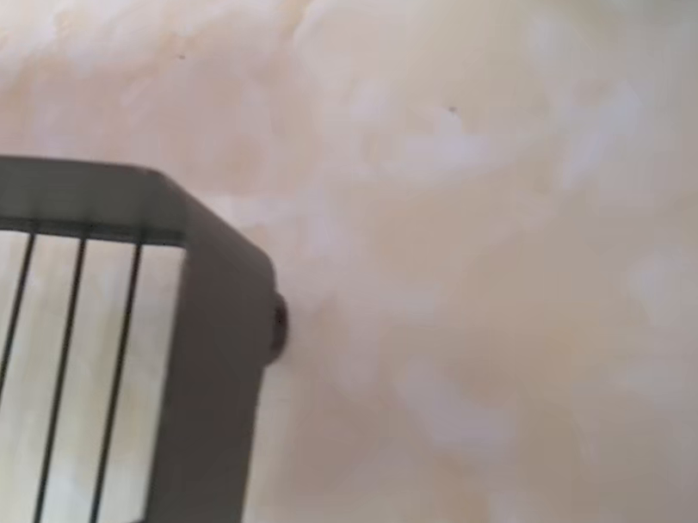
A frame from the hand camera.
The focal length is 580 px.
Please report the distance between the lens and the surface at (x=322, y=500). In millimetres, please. In this image, the depth of the surface at (x=322, y=500) is roughly 143 millimetres.
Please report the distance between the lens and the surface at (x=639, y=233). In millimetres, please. In this image, the depth of the surface at (x=639, y=233) is roughly 145 millimetres.
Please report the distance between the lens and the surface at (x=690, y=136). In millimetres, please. In this image, the depth of the surface at (x=690, y=136) is roughly 148 millimetres.
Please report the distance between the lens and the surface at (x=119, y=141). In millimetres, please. In this image, the depth of the surface at (x=119, y=141) is roughly 171 millimetres.
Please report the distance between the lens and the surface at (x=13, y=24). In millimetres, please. In this image, the depth of the surface at (x=13, y=24) is roughly 188 millimetres.
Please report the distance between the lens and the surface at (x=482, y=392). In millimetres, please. In this image, the depth of the surface at (x=482, y=392) is roughly 143 millimetres.
